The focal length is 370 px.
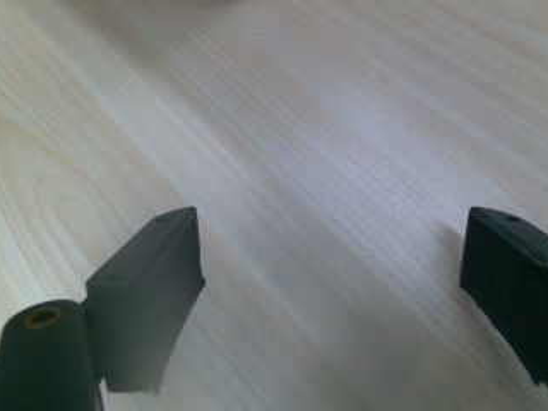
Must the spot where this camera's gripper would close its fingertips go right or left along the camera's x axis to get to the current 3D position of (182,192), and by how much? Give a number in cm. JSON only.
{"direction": "left", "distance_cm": 4.9}

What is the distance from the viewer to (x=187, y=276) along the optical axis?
9.1cm

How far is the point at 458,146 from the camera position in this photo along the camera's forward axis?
11.6 centimetres

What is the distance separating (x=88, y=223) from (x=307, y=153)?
0.08 m

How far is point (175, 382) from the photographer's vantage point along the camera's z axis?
0.12 metres

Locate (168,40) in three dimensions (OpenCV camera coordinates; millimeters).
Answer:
(-42, -66, 151)

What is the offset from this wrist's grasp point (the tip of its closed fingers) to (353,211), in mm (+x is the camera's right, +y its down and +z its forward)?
(9, -4, 8)

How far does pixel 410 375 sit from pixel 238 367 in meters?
0.05

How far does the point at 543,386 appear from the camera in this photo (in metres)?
0.10

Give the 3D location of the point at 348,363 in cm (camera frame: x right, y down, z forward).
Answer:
(2.2, 4.7, 11.0)

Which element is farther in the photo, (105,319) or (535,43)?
(535,43)

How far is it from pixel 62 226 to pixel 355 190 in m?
0.11

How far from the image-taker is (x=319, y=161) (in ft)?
0.41

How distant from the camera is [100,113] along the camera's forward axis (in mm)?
150

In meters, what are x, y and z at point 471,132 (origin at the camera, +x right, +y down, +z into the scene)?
(0.064, -0.023, 0.115)

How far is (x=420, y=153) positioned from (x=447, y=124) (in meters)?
0.01

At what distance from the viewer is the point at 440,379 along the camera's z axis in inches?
4.06

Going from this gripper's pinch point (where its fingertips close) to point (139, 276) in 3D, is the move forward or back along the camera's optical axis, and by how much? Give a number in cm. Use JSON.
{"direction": "back", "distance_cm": 4.4}

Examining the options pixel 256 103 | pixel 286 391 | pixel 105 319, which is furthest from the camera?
pixel 256 103

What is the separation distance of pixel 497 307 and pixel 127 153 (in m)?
0.13

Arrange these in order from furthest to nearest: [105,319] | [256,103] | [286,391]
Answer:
[256,103]
[286,391]
[105,319]

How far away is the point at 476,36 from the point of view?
0.12 meters

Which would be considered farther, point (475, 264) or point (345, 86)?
point (345, 86)

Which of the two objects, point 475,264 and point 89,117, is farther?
point 89,117

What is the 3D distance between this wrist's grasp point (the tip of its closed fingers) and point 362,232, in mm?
13

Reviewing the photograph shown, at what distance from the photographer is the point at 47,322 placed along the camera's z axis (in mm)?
63

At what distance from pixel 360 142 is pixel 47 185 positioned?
0.12 m
